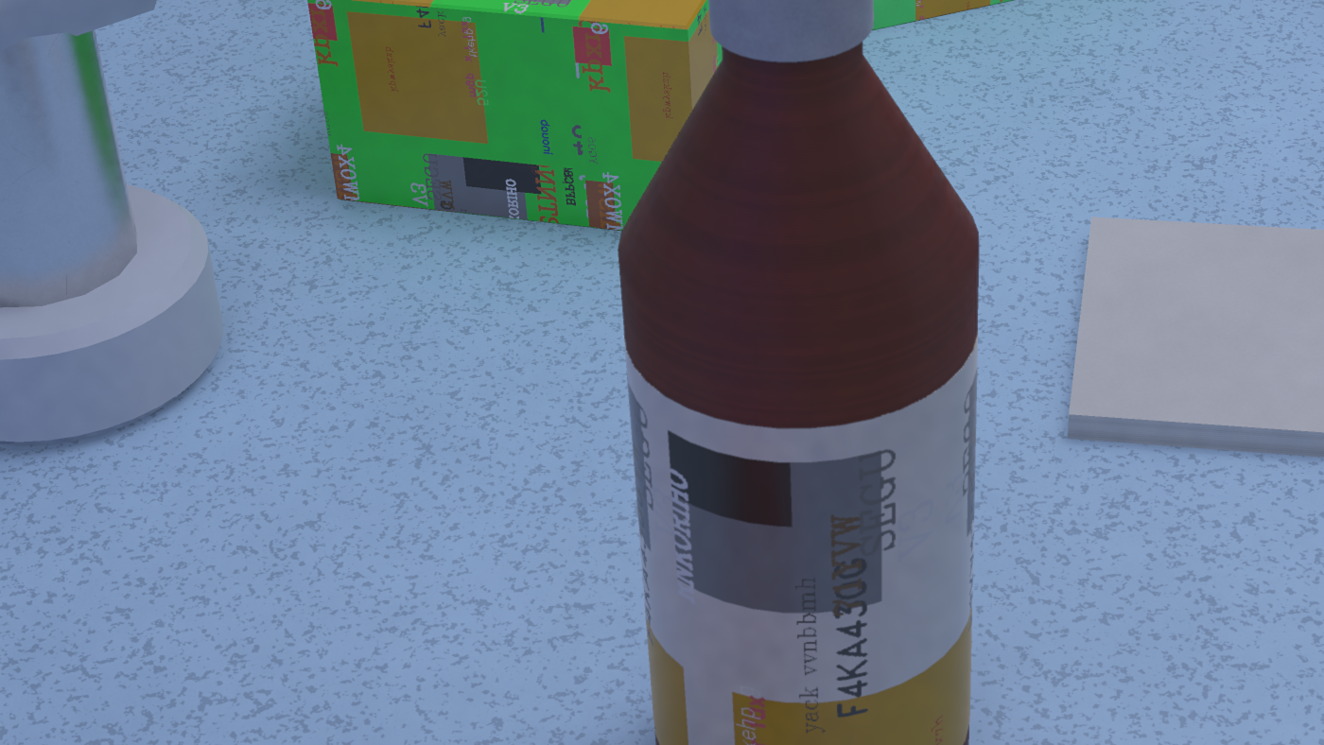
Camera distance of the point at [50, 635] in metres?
0.607 meters.
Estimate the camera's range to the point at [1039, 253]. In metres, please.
0.725 meters.
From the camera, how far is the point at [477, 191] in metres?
0.755 meters.
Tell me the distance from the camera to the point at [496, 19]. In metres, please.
0.718 meters.
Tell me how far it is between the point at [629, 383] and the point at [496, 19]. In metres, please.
0.255 meters.
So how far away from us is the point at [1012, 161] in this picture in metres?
0.770 meters.
